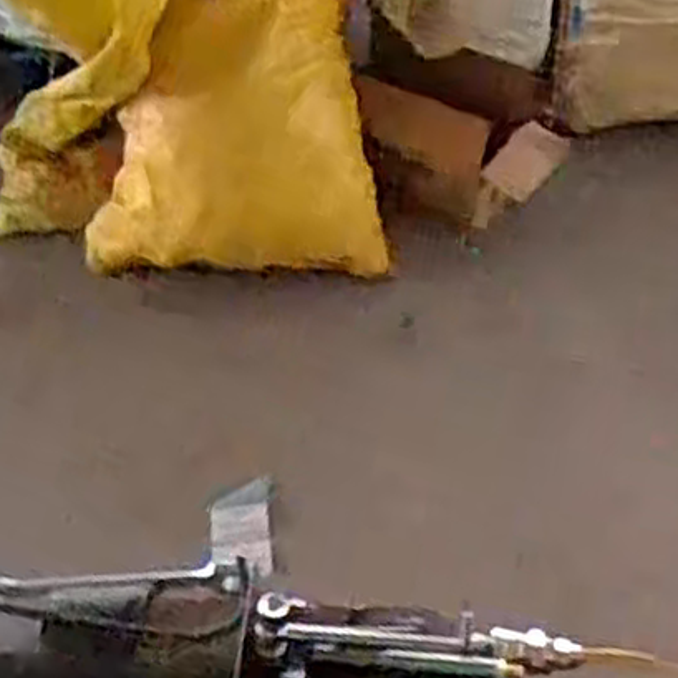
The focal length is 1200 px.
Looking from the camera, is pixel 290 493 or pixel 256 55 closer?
pixel 256 55

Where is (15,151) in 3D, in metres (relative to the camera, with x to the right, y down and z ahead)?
(-0.517, -0.300, 1.931)

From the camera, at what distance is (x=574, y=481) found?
1.804m

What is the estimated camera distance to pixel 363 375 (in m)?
1.853

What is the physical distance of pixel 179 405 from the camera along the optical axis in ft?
6.397

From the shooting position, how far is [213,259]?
6.114 feet

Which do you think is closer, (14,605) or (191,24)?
(14,605)

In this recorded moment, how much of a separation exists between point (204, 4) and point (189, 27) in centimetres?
4.8

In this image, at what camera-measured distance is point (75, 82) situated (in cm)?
174.1

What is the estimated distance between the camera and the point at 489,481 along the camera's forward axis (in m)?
1.873

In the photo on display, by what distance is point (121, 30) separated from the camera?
1.548 metres

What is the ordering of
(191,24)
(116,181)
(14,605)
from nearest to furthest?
(14,605)
(191,24)
(116,181)

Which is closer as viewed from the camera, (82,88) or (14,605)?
(14,605)

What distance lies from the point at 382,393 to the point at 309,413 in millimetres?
120

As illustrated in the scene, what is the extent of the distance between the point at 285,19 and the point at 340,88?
0.125 meters

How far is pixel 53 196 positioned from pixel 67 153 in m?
0.099

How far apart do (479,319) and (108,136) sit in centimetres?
62.7

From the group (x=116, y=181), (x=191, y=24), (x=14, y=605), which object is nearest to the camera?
(x=14, y=605)

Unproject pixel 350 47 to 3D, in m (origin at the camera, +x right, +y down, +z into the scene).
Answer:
(0.018, -0.449, 1.855)

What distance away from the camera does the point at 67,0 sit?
62.07 inches

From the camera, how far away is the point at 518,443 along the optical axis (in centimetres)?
185.2

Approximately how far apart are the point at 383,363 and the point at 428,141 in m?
0.433

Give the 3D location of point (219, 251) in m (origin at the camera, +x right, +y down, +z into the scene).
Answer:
(-0.183, -0.135, 1.848)
